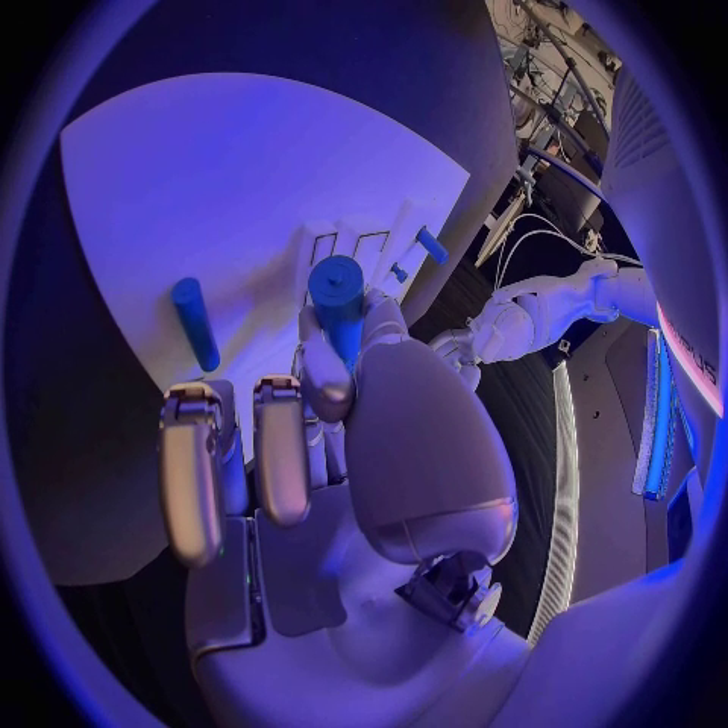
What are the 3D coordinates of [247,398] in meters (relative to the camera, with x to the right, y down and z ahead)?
(-0.112, 0.028, 0.189)

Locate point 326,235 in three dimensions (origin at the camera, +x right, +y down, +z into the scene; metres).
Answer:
(-0.020, -0.063, 0.116)

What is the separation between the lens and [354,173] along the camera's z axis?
110 mm

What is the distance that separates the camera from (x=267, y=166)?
7.2 cm

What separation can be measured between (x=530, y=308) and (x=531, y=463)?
150.3 cm

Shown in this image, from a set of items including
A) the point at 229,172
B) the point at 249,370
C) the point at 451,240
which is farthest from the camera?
the point at 451,240

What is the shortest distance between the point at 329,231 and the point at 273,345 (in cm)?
9.5

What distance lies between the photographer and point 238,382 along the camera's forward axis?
163 millimetres

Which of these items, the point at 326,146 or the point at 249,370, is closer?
the point at 326,146

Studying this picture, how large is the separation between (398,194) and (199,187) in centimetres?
15.3

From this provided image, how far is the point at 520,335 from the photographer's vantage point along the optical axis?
0.293m

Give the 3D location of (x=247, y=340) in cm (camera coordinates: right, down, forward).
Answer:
(-8.3, -1.4, 14.0)

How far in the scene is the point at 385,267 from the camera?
0.226 metres

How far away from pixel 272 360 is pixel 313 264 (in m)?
0.094

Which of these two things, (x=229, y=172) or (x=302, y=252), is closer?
(x=229, y=172)

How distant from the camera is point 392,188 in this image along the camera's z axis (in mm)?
145

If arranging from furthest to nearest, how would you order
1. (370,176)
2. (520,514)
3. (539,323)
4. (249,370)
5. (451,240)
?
(520,514)
(451,240)
(539,323)
(249,370)
(370,176)

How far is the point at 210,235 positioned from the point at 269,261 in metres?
0.041

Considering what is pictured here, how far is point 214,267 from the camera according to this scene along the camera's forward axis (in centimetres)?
8.4

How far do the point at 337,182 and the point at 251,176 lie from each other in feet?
0.183

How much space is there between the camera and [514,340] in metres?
0.300

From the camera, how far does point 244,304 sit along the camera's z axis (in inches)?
4.60

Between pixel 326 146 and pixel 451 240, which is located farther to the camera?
pixel 451 240
